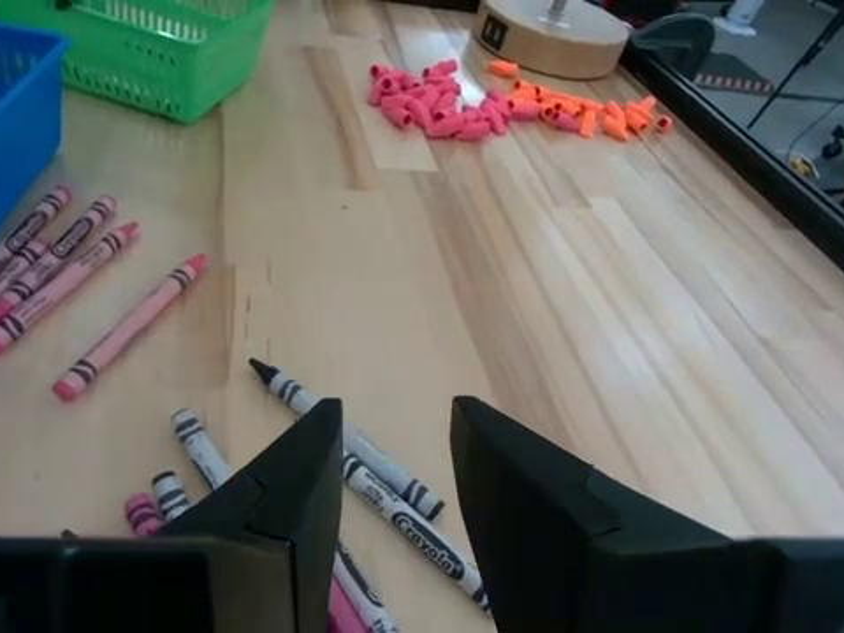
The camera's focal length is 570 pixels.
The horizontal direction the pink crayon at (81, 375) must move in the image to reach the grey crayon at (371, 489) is right.
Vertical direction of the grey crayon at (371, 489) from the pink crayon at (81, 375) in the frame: down
